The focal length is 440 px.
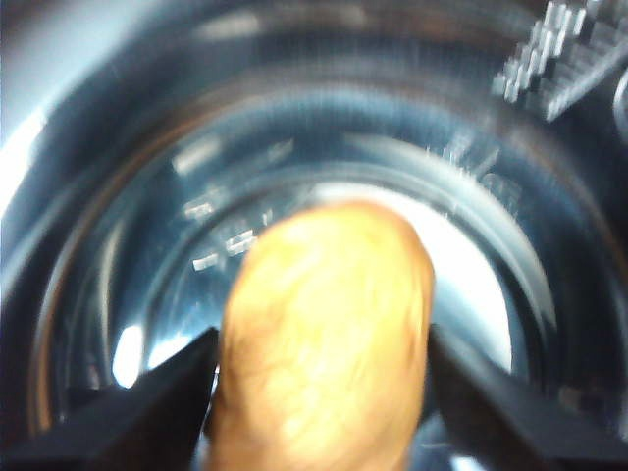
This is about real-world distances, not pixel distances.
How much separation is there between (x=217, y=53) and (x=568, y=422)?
0.392 ft

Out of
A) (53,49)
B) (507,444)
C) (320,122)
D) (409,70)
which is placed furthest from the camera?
(320,122)

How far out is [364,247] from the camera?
0.315 ft

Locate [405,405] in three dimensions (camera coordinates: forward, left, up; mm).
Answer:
(96, -18, -37)

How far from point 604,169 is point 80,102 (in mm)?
138

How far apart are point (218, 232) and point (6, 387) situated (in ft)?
0.264

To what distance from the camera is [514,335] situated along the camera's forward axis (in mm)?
155

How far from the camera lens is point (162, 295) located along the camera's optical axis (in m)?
0.161

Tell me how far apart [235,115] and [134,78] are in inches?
1.28

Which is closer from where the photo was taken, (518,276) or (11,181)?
(11,181)

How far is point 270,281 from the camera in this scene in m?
0.095

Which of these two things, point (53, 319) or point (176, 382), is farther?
point (53, 319)

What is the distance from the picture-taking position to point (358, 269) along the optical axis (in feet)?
0.311

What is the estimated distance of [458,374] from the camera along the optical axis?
10.1 cm

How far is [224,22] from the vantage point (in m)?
0.116

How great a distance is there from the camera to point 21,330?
0.137 m

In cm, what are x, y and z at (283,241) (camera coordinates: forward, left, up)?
(9.7, 0.9, -0.2)

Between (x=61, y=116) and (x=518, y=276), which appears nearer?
(x=61, y=116)

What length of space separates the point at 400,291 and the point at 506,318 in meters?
0.078

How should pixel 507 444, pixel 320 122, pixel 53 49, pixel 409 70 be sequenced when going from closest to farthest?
pixel 507 444, pixel 53 49, pixel 409 70, pixel 320 122

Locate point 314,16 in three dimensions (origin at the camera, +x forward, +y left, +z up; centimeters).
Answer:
(11.6, 0.2, 5.7)

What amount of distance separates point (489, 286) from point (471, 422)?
2.76 inches

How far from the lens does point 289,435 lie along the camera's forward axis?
91mm
